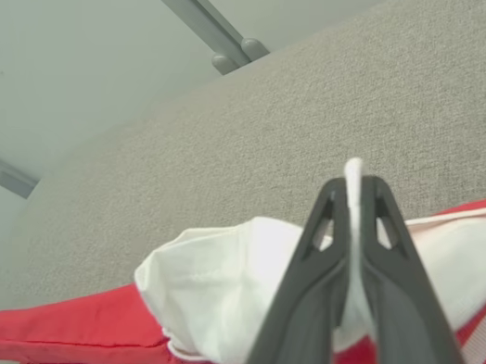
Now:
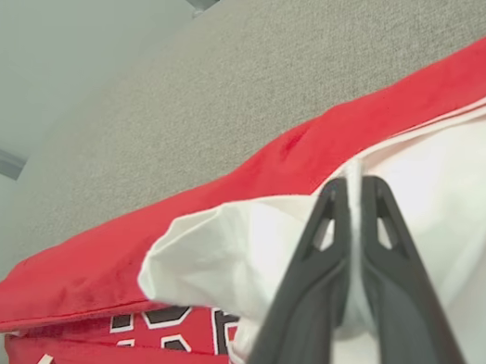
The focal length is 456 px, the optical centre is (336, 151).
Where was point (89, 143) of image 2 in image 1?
[97, 197]
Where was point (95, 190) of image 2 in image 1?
[97, 257]
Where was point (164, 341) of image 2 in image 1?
out of view
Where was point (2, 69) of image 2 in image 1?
[18, 91]
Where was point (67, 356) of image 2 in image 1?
out of view
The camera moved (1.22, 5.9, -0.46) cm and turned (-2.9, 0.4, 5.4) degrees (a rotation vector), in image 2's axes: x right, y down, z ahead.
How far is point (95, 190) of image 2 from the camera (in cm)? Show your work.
Same point in image 1: (97, 257)
Lens distortion: small
Without the rotation = (97, 257) rotated by (2.9, -0.4, -5.4) degrees = (106, 255)
Disparity in y = 255 − 190 = 65 px
Pixels from centre = 255 − 151 = 104 px
Depth = (focal length × move down − pixels from centre × move ahead) ÷ disparity = (456 × 5.9 − 104 × (-0.46)) ÷ 65 = (2690.4 − (-47.84)) ÷ 65 = 2738.24 ÷ 65 = 42.1 cm
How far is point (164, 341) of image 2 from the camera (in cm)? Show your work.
Same point in image 1: out of view, so can't triangulate
Depth ≈ 24.4 cm
